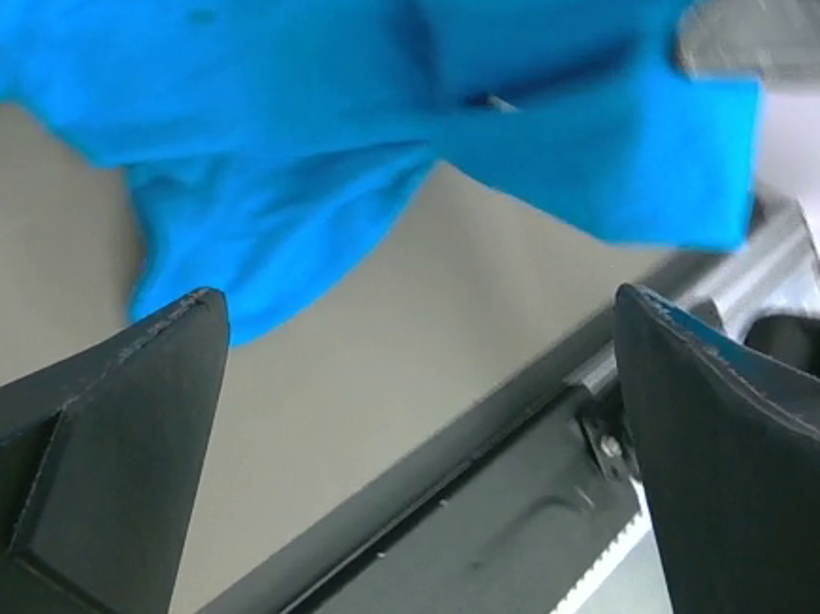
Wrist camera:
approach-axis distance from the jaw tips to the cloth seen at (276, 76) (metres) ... 0.234
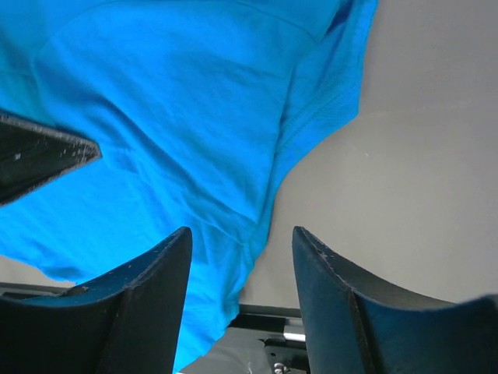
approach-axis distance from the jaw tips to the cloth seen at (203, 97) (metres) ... 0.090
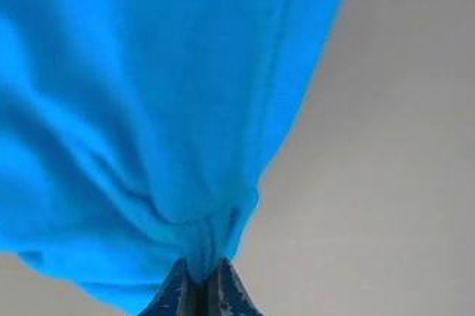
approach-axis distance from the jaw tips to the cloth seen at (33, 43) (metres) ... 0.039
